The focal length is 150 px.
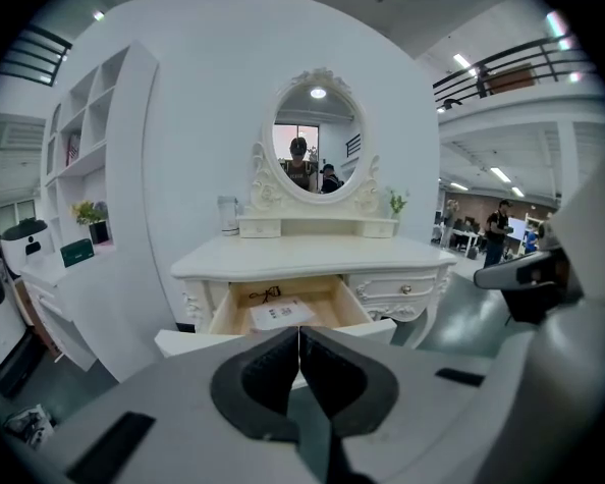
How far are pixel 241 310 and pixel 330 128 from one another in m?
0.88

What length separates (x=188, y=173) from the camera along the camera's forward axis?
0.62m

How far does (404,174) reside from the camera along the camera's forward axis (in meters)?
0.77

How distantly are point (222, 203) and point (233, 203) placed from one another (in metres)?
0.05

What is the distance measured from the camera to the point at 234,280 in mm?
330

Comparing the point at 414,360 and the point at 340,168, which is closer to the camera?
the point at 414,360

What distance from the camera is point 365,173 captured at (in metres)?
0.72

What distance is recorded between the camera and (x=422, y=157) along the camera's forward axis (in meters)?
0.76

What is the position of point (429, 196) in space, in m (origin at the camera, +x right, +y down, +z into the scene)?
(0.842, -0.312, 0.840)

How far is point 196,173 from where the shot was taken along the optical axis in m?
0.62

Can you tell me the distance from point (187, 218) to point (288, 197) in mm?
533

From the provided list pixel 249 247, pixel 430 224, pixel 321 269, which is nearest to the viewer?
pixel 321 269

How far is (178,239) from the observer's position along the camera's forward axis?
2.269 feet

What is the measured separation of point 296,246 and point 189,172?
0.65 metres

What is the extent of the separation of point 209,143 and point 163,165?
0.28m

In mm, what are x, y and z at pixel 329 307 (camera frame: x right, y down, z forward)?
(81, 192, 425)

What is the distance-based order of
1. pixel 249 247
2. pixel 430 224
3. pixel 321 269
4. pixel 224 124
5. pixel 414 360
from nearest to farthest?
pixel 414 360, pixel 321 269, pixel 249 247, pixel 224 124, pixel 430 224

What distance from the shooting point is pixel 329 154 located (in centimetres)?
71.5

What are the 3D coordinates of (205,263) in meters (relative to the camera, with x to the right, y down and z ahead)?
(-0.260, 0.056, 0.363)

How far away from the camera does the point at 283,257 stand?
1.406 feet

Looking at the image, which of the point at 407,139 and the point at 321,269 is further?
the point at 407,139

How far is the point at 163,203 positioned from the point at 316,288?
0.88 metres

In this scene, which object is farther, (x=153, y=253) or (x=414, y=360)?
(x=153, y=253)
